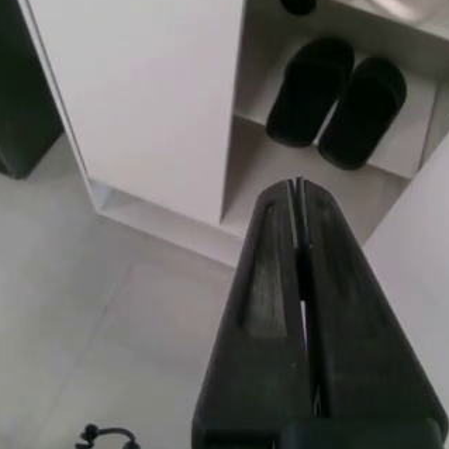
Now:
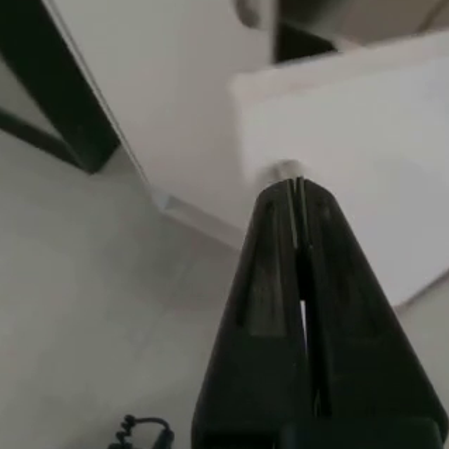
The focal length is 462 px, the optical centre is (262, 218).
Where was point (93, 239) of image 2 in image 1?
[22, 247]
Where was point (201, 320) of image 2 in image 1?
[146, 322]
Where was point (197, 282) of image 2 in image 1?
[140, 283]
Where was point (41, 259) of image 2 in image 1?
out of view
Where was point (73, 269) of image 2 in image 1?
out of view
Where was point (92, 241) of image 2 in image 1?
[21, 248]
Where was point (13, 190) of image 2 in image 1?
out of view
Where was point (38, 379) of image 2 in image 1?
out of view
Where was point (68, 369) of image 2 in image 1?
out of view
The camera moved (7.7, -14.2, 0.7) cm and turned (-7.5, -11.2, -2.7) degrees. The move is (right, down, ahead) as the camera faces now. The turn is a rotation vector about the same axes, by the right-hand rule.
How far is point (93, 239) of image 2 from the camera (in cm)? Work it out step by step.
Same point in image 1: (22, 247)
Lens distortion: small
Corrected for the turn = (22, 247) rotated by (7.5, 11.2, 2.7) degrees = (127, 178)
Disparity in y = 178 - 239 = -61 px
Pixels from centre = 178 - 218 = -40 px
Depth = (focal length * move down - pixels from centre * move ahead) / disparity = (462 * (-14.2) - (-40) * 0.7) / (-61) = (-6560.4 - (-28)) / (-61) = -6532.4 / (-61) = 107.1 cm
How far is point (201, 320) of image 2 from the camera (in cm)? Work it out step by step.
Same point in image 1: (146, 322)
Lens distortion: small
Corrected for the turn = (146, 322) rotated by (7.5, 11.2, 2.7) degrees = (237, 254)
Disparity in y = 254 - 320 = -66 px
Pixels from centre = 254 - 218 = 36 px
Depth = (focal length * move down - pixels from centre * move ahead) / disparity = (462 * (-14.2) - 36 * 0.7) / (-66) = (-6560.4 - 25.2) / (-66) = -6585.6 / (-66) = 99.8 cm
